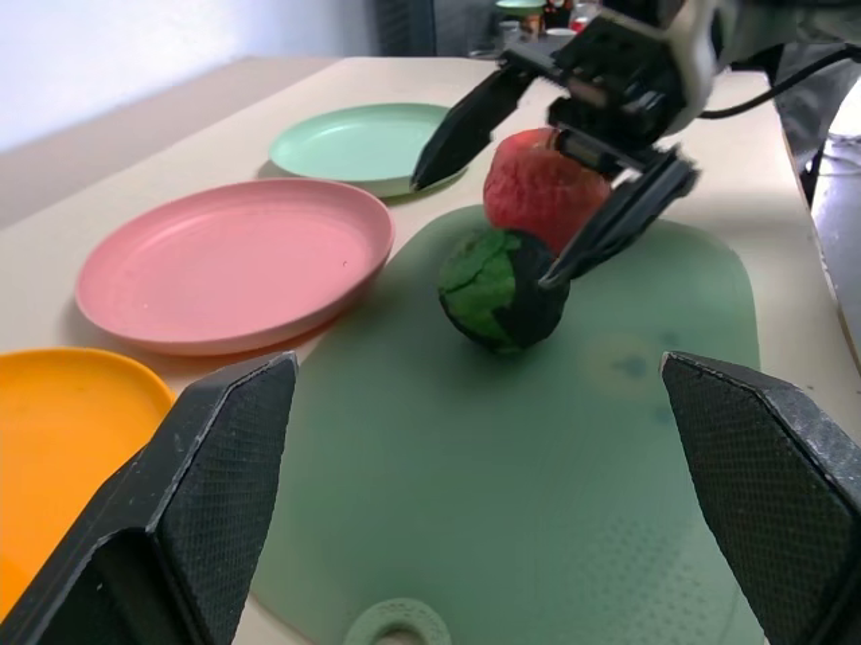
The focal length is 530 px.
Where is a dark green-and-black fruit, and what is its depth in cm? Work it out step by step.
Pixel: (494, 301)
Edges: (473, 233), (529, 345)
Apparent span = sqrt((529 - 473)^2 + (345 - 233)^2) = 125 px
Real span: about 5.6 cm
Distance = focal length * real span / apparent span = 530 * 5.6 / 125 = 23.7 cm
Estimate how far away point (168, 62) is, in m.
0.775
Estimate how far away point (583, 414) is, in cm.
22.8
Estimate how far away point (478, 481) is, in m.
0.206
